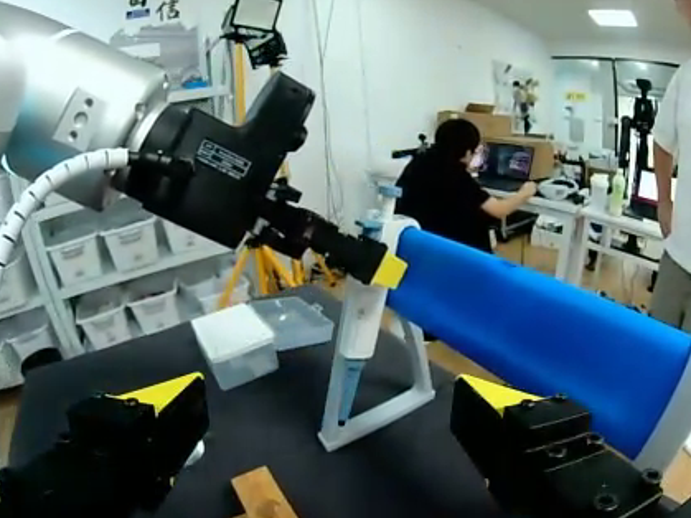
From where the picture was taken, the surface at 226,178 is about 0.18 m away.
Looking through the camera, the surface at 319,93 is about 2.38 m away.
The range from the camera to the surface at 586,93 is 4.04 m.
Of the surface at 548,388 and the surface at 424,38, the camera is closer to the surface at 548,388.
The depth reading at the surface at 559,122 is 4.54 m.
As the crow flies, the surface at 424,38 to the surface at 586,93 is 3.31 m.
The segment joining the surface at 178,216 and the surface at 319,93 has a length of 2.52 m.
